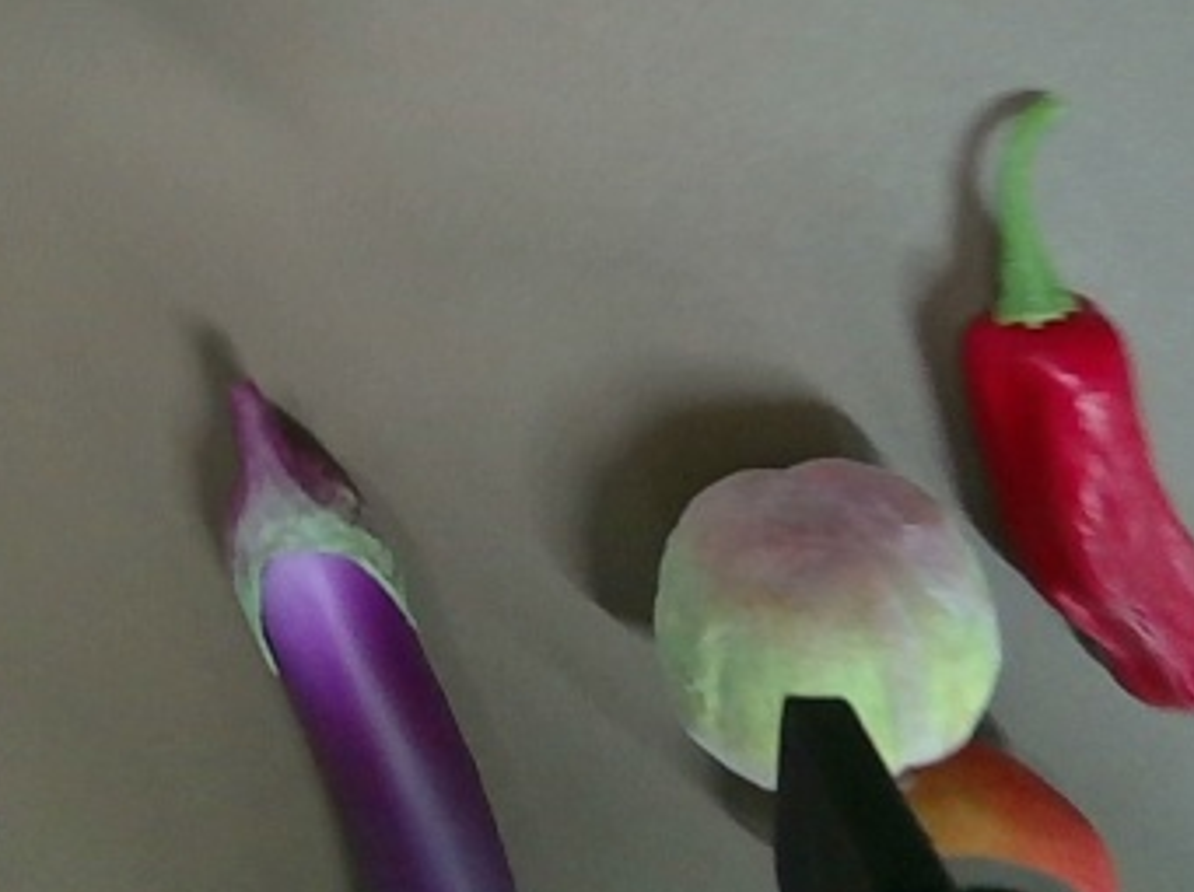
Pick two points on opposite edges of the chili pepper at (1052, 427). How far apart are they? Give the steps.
Real size: about 3.6 cm
Opposite edges: (982, 450), (1136, 401)
Size in pixels = sqrt((1136 - 982)^2 + (450 - 401)^2) = 162 px
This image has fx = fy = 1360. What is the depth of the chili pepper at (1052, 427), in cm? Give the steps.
Distance from the camera = focal length * real size / size in pixels = 1360 * 3.6 / 162 = 30.2 cm
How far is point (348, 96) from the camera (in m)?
0.311
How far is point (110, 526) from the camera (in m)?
0.348
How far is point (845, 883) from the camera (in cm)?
12.3
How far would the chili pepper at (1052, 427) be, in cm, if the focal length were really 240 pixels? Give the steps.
Distance from the camera = focal length * real size / size in pixels = 240 * 3.6 / 162 = 5.3 cm
